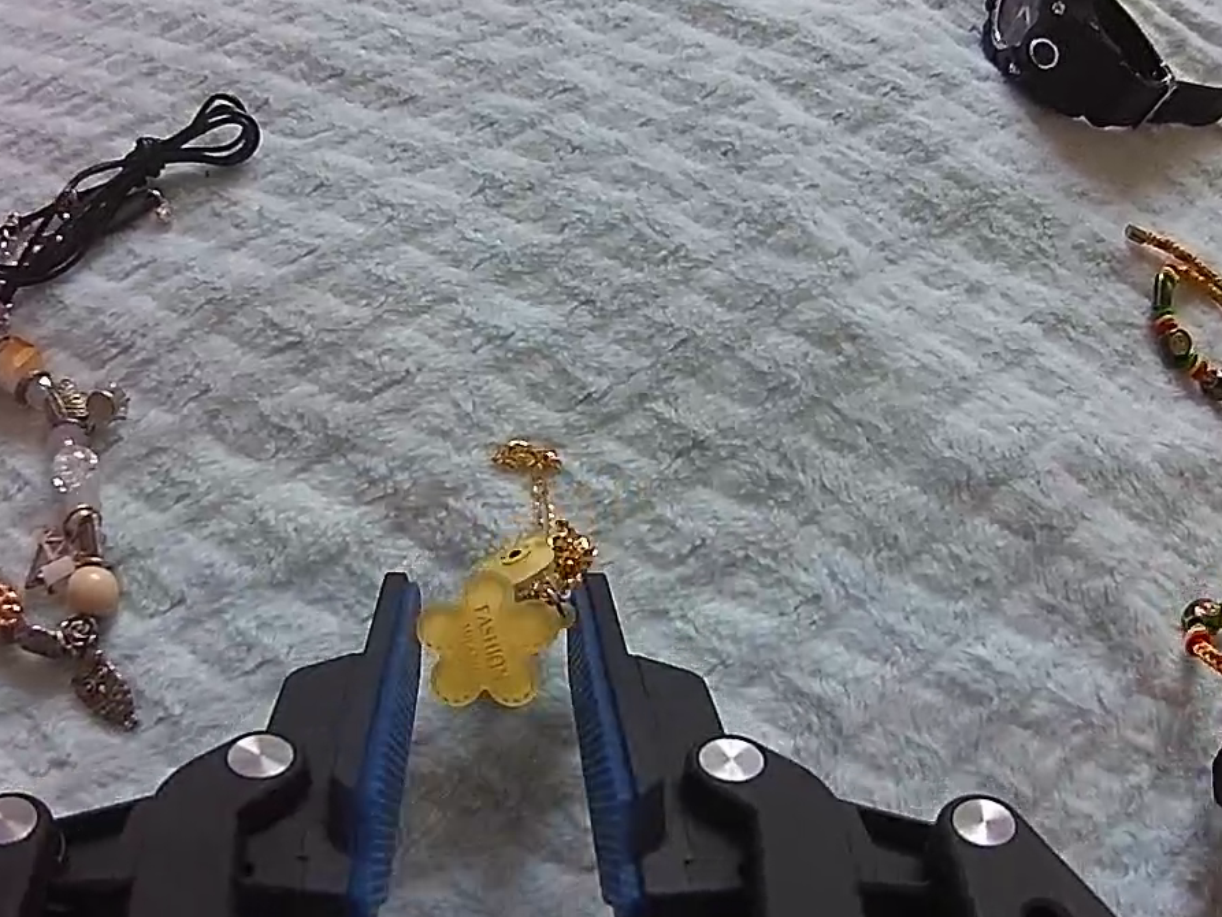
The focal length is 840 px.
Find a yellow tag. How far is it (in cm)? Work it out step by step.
Pixel: (490, 637)
Opposite edges: (458, 602), (533, 699)
Apparent span = √((533 − 458)² + (699 − 602)²) = 123 px
Real span ≈ 1.8 cm
Distance = focal length × real span / apparent span = 840 × 1.8 / 123 = 12.3 cm
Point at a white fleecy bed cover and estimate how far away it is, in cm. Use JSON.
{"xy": [687, 192], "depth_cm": 18.7}
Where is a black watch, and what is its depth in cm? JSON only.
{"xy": [1059, 39], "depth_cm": 20.0}
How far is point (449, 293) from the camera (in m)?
0.171
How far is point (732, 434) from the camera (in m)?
0.157
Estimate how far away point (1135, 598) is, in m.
0.138
